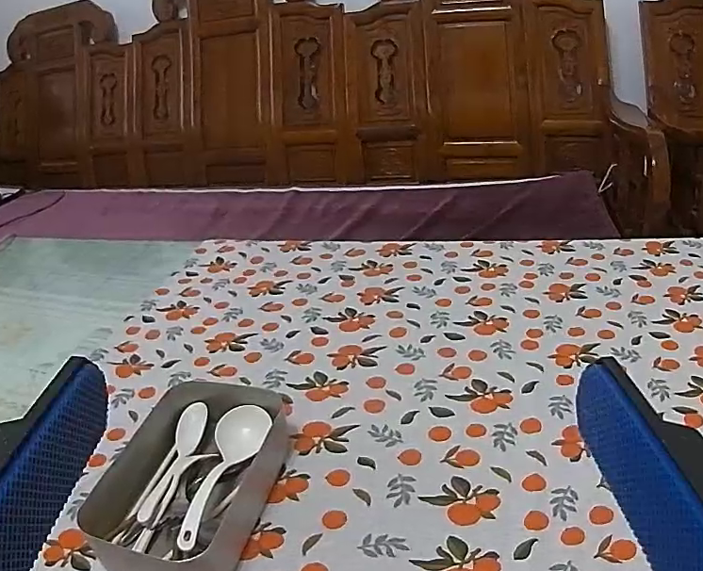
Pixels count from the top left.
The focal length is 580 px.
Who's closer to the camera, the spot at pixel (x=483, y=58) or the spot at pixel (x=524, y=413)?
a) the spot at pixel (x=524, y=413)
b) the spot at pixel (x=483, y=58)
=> a
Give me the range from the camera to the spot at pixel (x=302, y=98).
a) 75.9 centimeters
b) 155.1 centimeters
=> b
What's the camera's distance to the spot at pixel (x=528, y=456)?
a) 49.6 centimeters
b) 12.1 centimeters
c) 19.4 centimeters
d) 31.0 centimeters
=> a
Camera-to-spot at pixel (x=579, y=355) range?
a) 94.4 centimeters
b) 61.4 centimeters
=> b
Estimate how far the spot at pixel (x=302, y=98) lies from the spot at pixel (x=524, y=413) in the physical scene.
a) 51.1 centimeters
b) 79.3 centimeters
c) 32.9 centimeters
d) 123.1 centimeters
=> d
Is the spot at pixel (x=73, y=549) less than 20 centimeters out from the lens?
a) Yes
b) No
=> b
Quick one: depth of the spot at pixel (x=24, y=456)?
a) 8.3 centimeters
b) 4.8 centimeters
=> a
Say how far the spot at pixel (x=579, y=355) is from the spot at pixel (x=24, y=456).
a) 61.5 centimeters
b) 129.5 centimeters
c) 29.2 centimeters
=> a
